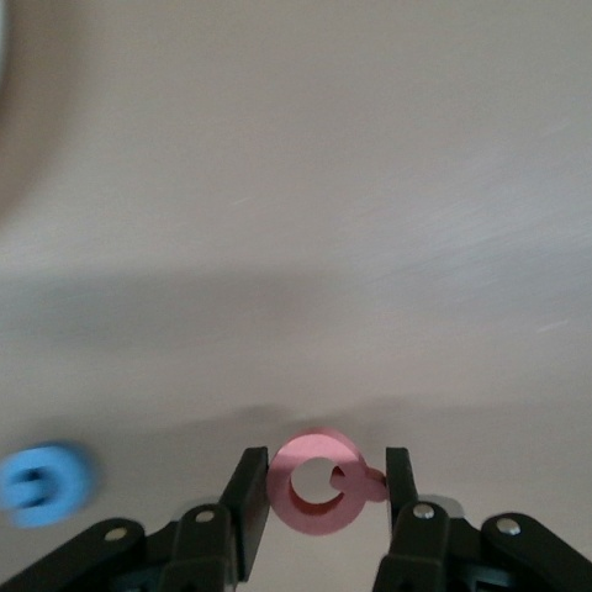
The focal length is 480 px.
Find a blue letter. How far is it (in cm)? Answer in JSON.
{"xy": [41, 484], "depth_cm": 19.1}
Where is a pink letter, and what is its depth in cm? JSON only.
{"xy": [318, 481], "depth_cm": 20.5}
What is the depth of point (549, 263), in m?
0.210
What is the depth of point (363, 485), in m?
0.156
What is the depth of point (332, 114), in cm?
19.9
